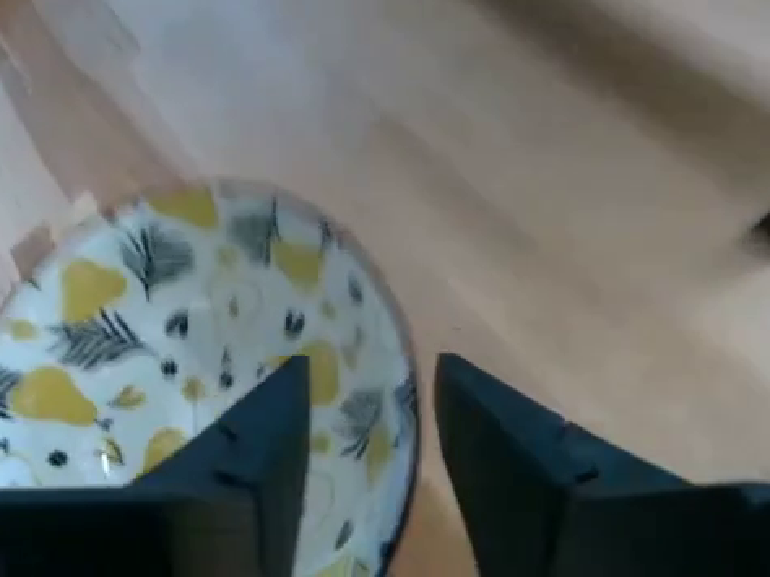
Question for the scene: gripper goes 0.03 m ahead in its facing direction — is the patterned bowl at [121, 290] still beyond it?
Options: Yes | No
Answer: Yes
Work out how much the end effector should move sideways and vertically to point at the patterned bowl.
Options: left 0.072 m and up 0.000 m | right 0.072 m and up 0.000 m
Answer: left 0.072 m and up 0.000 m
